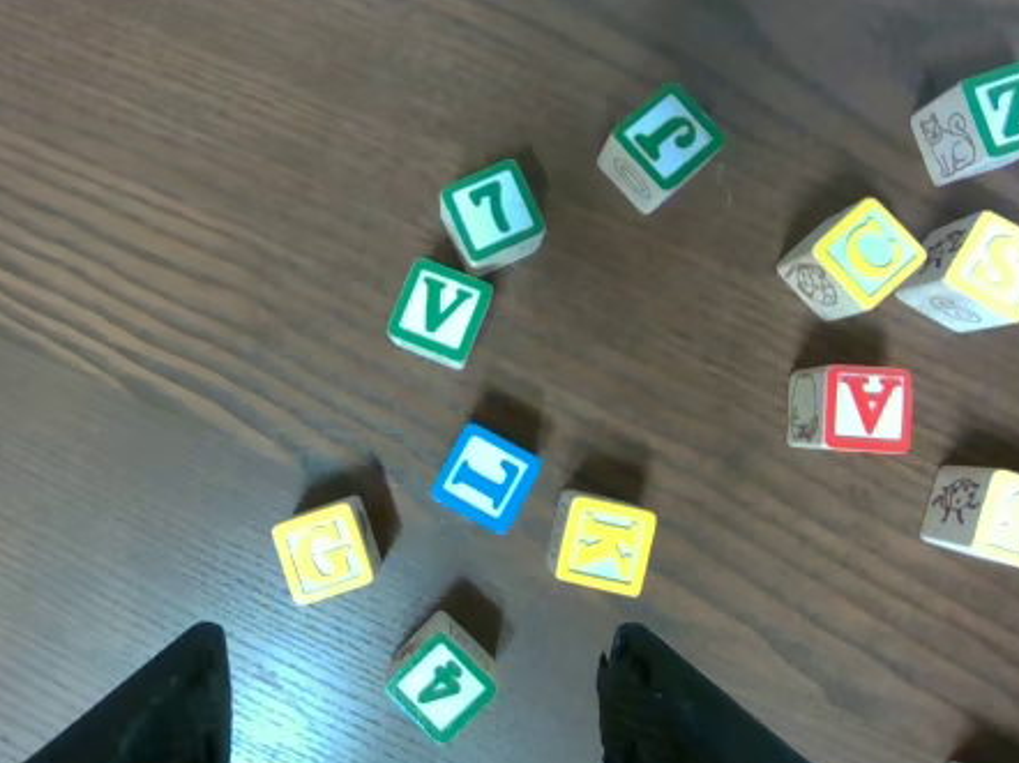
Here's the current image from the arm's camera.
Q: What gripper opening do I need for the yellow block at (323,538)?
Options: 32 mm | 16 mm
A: 32 mm
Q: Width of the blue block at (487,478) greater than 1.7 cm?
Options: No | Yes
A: Yes
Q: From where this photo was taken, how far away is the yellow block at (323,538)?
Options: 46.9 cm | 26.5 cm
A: 26.5 cm
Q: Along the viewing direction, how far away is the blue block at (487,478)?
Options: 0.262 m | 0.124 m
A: 0.262 m
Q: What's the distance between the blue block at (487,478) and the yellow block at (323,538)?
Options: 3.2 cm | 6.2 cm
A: 6.2 cm
